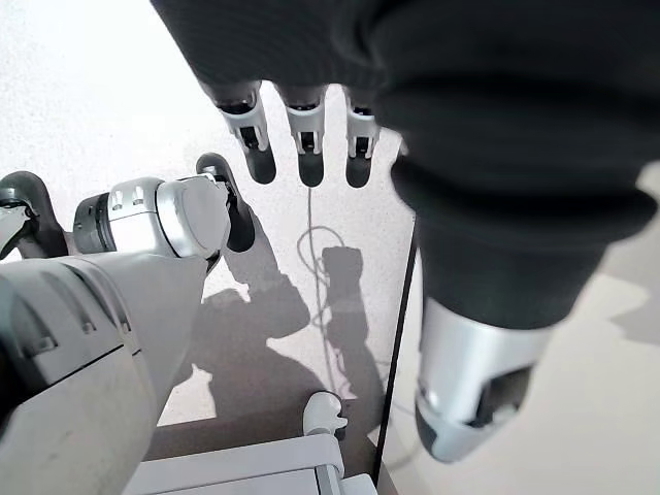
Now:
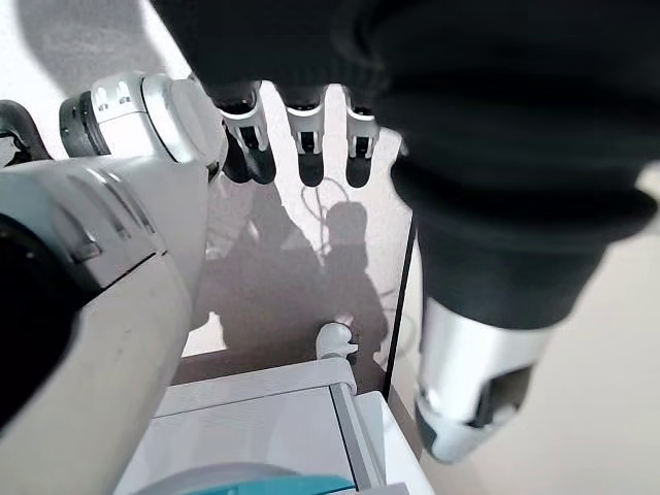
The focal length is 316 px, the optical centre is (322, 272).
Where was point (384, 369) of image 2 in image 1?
[374, 444]
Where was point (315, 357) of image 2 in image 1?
[301, 432]
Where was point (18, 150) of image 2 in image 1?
[27, 218]
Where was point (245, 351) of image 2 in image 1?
[230, 421]
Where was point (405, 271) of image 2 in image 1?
[397, 340]
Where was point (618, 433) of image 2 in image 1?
out of view
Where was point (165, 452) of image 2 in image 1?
out of view
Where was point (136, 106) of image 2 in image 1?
[148, 207]
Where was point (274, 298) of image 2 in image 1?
[263, 364]
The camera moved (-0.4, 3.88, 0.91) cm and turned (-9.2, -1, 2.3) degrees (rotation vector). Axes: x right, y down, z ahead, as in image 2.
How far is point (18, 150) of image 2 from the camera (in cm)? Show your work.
In image 1: (27, 218)
Lens distortion: too large to triangulate
Estimated depth ~ 55.7 cm
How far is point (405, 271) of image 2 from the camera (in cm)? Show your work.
In image 1: (397, 340)
Lens distortion: small
Without the rotation = (397, 340) rotated by (9.2, 1, -2.3) degrees = (403, 285)
Shift in y = 285 - 271 = 14 px
Pixels from centre = 285 - 272 = 13 px
Depth = (focal length * move down - pixels from centre * move ahead) / shift = (316 * 3.88 - 13 * 0.91) / 14 = (1226.08 - 11.83) / 14 = 1214.25 / 14 = 86.7 cm
